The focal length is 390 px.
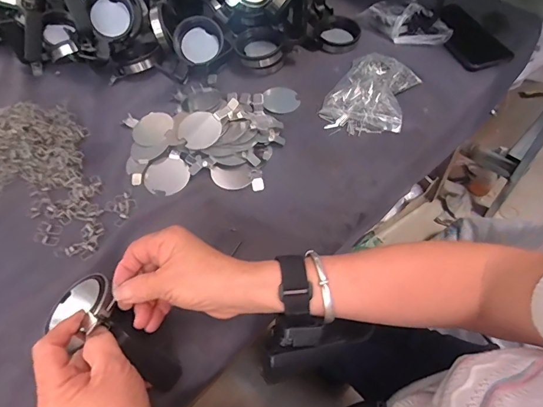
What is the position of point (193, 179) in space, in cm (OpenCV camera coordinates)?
(-9.4, -3.0, 48.0)

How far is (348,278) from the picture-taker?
32.7 cm

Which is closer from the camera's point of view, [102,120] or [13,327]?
[13,327]

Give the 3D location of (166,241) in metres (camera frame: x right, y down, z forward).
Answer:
(-0.089, 0.032, 0.339)

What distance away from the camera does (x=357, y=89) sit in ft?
1.76

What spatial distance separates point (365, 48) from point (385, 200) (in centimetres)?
28.7

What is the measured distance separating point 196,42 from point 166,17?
0.06 m

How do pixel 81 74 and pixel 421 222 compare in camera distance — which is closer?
pixel 81 74

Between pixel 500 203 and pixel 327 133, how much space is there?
0.67 meters

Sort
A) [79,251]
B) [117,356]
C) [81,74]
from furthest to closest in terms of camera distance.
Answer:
1. [81,74]
2. [79,251]
3. [117,356]

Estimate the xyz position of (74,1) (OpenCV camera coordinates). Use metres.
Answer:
(-0.264, -0.271, 0.531)

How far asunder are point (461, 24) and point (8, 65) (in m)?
0.72

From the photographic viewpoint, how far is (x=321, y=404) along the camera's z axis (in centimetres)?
75.7

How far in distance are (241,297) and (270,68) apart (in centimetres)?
38.5

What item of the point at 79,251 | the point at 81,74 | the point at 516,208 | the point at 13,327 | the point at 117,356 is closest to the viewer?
the point at 117,356

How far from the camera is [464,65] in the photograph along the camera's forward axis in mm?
579

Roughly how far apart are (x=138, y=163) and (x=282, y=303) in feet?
0.92

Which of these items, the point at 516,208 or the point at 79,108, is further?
the point at 516,208

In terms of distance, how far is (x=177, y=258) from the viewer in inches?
12.90

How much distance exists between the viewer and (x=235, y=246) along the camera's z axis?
1.423 ft

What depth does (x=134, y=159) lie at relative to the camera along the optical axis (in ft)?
1.65

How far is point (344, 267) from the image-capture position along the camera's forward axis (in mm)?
334

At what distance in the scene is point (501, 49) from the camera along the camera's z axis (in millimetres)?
597
